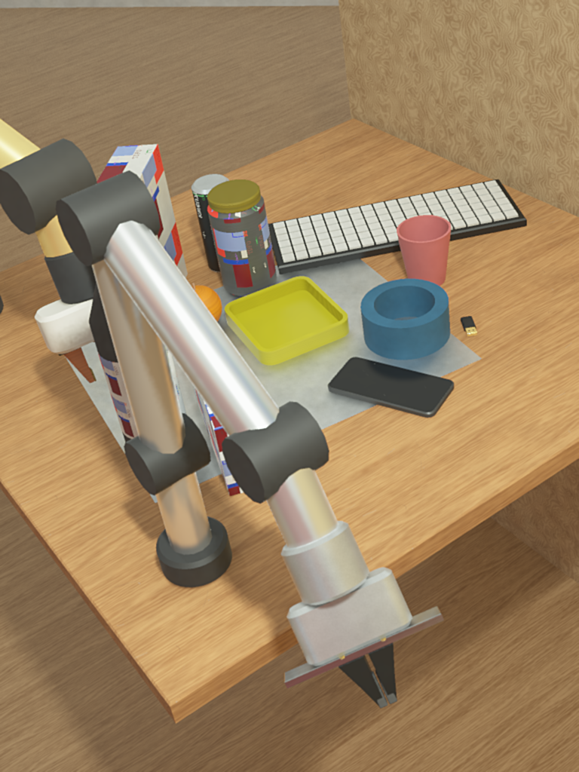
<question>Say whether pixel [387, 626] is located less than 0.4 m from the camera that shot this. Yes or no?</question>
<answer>no</answer>
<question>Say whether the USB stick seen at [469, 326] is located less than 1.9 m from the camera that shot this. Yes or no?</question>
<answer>yes</answer>
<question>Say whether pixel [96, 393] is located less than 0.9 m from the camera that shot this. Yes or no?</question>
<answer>no</answer>
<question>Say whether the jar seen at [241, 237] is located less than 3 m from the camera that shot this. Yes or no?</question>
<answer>yes</answer>
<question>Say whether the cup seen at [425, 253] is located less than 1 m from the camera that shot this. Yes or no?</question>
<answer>no</answer>
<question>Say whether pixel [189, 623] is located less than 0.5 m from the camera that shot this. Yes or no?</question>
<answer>no</answer>
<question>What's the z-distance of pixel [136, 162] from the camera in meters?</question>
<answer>roughly 1.38 m</answer>
